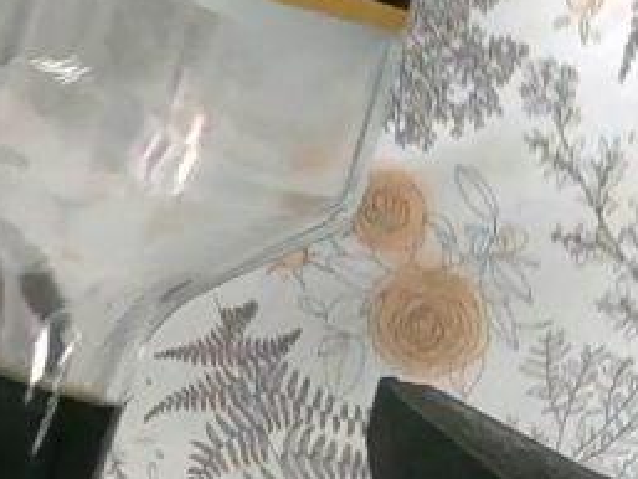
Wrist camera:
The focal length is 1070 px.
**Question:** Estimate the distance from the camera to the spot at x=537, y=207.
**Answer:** 36.9 cm.

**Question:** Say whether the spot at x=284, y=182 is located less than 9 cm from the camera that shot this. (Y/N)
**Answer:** N.

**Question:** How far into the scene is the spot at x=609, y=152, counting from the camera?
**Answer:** 36.0 cm.

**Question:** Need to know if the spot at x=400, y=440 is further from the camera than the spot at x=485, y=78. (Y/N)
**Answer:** N.

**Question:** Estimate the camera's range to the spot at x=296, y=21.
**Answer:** 15.7 cm.

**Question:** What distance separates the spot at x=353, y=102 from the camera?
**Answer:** 16.4 cm.

